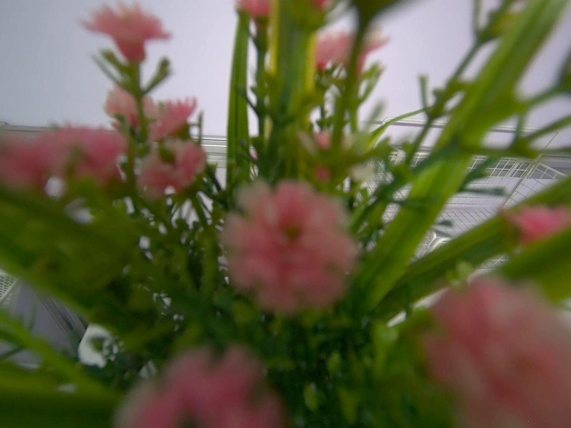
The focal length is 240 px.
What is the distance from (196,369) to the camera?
0.06 m

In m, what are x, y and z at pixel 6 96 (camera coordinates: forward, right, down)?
(0.326, -0.413, -0.164)

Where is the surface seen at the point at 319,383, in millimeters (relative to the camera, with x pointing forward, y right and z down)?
(84, 11, 54)

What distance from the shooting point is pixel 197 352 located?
66 millimetres

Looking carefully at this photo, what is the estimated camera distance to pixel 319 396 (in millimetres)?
80

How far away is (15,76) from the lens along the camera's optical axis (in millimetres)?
319

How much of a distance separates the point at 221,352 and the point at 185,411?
0.075 ft

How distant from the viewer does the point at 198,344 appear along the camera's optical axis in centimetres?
8.8

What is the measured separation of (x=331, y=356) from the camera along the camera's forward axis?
0.09 m

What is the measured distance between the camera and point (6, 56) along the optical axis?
30.9 centimetres

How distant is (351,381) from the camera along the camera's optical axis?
0.07 metres

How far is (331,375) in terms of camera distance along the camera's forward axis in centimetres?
8.1

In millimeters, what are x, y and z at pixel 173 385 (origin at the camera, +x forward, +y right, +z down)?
(57, -27, 39)
